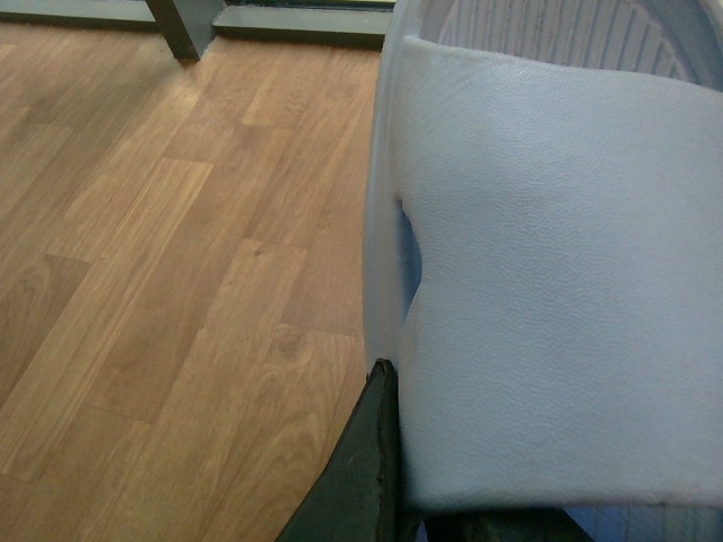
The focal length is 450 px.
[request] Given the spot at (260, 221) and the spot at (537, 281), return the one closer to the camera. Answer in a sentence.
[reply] Of the spot at (260, 221) and the spot at (537, 281), the camera is closer to the spot at (537, 281).
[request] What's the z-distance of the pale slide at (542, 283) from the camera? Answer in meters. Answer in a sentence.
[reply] From where the picture was taken, the pale slide at (542, 283) is about 0.065 m away.
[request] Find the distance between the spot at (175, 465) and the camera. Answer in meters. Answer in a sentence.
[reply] From the viewpoint of this photo, the spot at (175, 465) is 0.515 m away.
